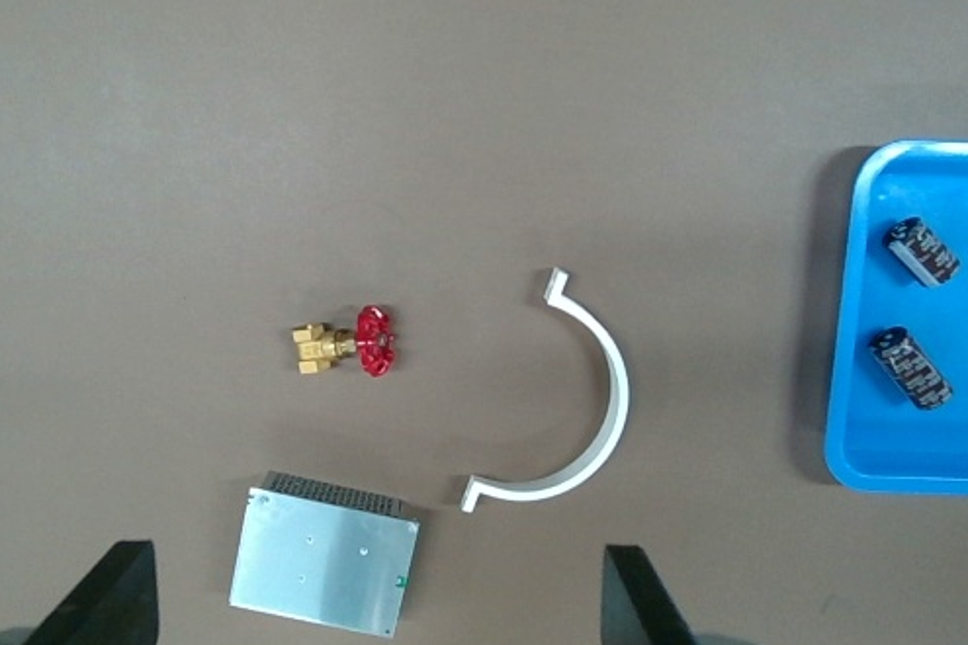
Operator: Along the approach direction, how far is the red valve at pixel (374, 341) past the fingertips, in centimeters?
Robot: 38.1 centimeters
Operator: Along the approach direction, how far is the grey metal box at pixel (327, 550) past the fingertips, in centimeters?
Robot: 39.3 centimeters
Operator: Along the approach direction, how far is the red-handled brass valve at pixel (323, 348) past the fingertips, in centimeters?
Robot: 39.8 centimeters
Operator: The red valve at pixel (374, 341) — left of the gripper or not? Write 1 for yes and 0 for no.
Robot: 1
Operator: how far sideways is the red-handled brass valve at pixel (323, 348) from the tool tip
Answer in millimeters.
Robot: Left by 67 millimeters
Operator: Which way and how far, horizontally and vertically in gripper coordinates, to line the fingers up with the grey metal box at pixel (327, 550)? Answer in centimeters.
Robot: Left by 6.5 centimeters / down by 16.2 centimeters
